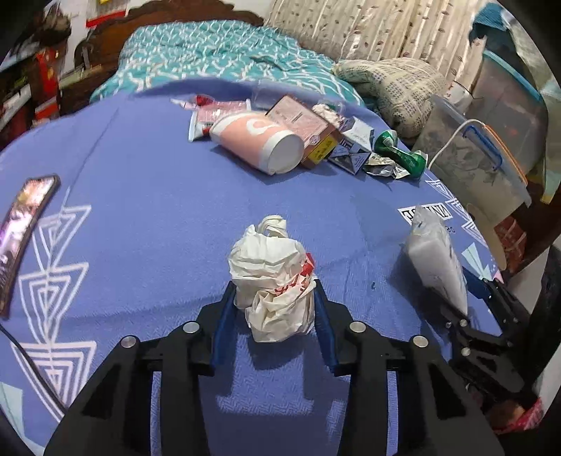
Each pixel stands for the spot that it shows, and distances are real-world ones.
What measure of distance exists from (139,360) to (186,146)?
232 mm

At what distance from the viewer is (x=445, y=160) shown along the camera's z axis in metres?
0.489

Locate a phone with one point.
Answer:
(25, 228)

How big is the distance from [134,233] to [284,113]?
235 millimetres

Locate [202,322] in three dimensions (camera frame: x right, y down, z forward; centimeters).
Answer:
(-3.1, 3.6, 8.2)

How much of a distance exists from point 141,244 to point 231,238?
0.071 m

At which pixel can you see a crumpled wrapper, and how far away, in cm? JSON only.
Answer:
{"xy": [272, 270], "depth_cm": 10.1}

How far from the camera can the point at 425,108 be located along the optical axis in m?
0.510

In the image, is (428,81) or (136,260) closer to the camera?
(136,260)

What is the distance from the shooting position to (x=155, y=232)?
0.148 meters

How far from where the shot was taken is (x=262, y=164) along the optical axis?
201 mm

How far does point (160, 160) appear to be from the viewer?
0.199 m

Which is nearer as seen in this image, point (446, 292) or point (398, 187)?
point (446, 292)

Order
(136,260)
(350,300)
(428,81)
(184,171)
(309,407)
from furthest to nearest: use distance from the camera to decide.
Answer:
1. (428,81)
2. (184,171)
3. (350,300)
4. (136,260)
5. (309,407)

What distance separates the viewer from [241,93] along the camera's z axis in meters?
0.383

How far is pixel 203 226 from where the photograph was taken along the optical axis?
0.162 meters

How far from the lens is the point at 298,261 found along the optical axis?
10.7cm

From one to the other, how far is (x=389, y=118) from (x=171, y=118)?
705 mm

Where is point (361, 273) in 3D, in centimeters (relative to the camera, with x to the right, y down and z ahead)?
(7.3, 3.2, 17.1)
